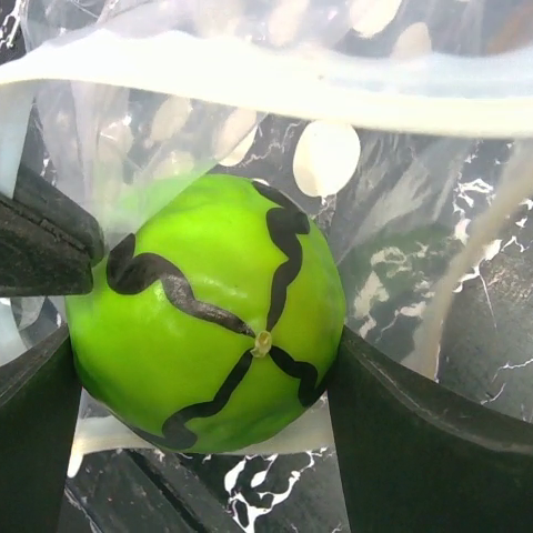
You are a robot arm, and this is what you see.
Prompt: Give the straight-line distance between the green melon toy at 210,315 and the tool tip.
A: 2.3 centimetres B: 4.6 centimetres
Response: B

